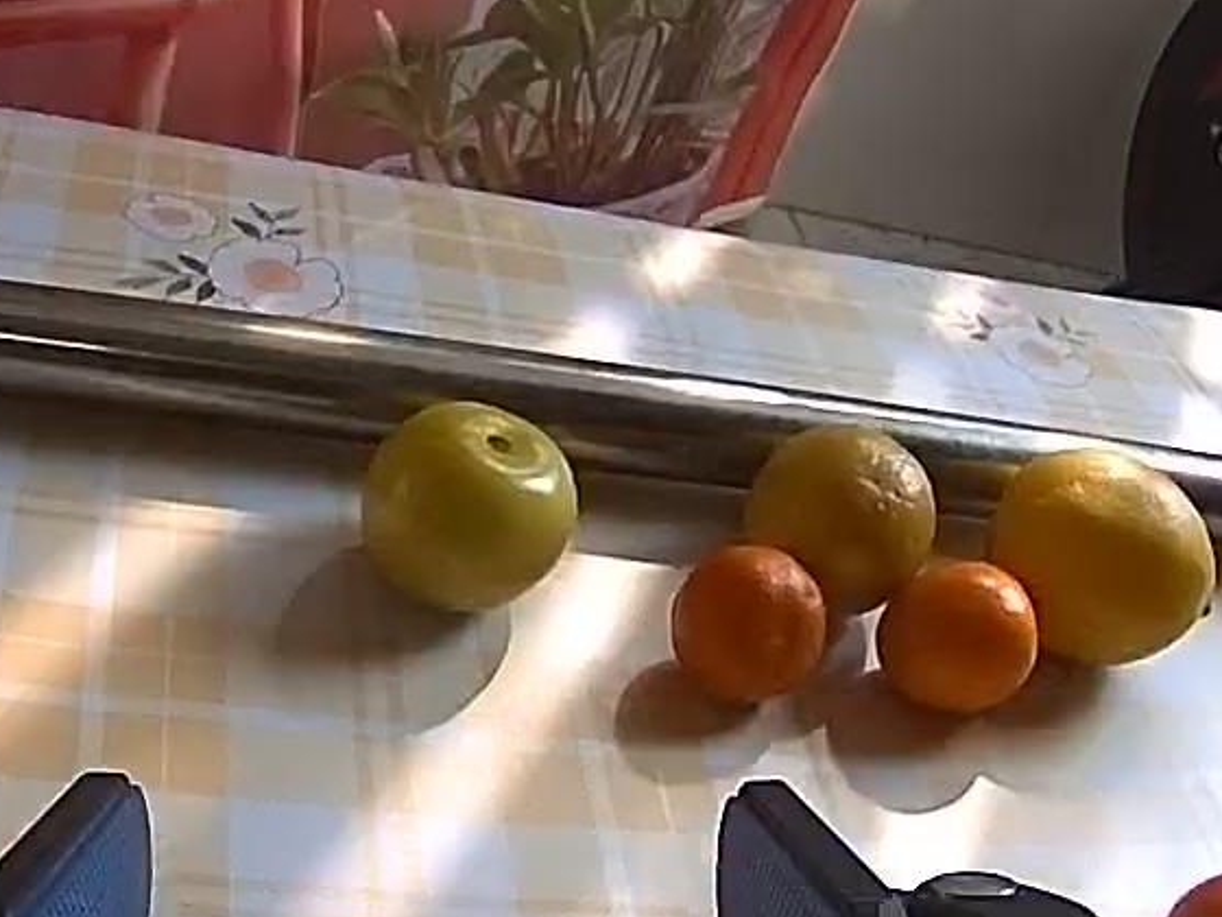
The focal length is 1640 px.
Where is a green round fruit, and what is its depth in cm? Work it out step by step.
Location: (461, 498)
Edge pixels: (370, 469), (566, 548)
Size in the image = √((566 − 370)² + (548 − 469)²) = 211 px
True size ≈ 4.5 cm
Distance from the camera = focal length × true size / size in the image = 1640 × 4.5 / 211 = 35.0 cm
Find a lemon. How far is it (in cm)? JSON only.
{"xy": [1092, 529], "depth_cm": 37.9}
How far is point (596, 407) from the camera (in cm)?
40.1
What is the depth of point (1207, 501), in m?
0.445
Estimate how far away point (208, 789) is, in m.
0.310
